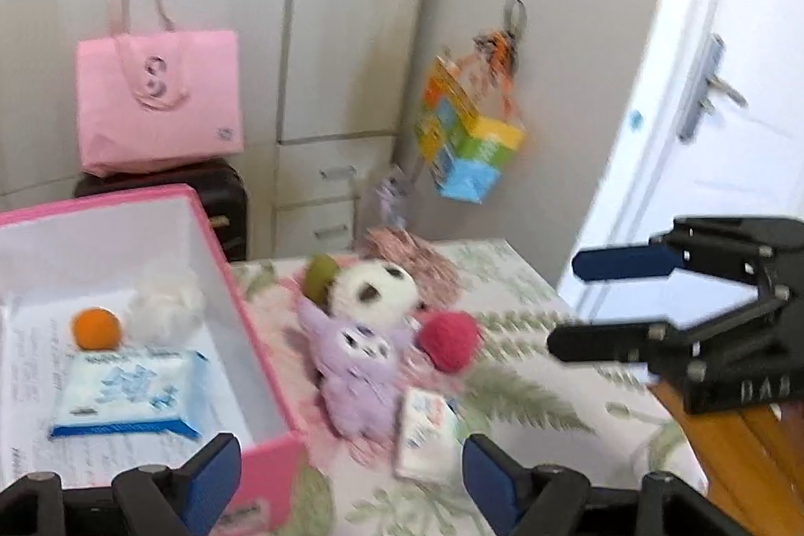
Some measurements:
- If the pink box at pixel 38,264 were nudged toward the picture's centre line, which way would it travel, left or right?
= right
- If the image were rotated by four quarter turns, would the pink box at pixel 38,264 sit on the right or left?
= left
